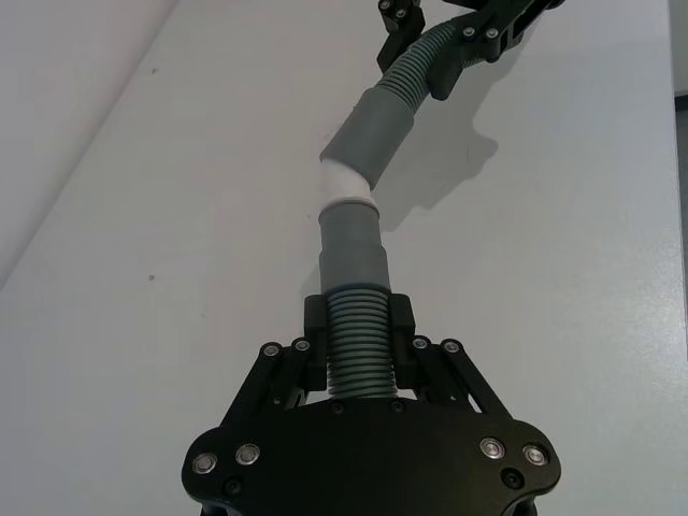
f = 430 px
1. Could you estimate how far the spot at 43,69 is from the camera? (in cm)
I'd estimate 40.7 centimeters.
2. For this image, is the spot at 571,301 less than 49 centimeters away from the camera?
yes
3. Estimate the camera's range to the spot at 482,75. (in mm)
I'd say 340 millimeters.
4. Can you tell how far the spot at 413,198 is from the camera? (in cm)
I'd estimate 31.0 centimeters.
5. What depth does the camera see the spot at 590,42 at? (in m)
0.323 meters.
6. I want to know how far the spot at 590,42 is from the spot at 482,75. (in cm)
About 8.3 centimeters, straight-line.
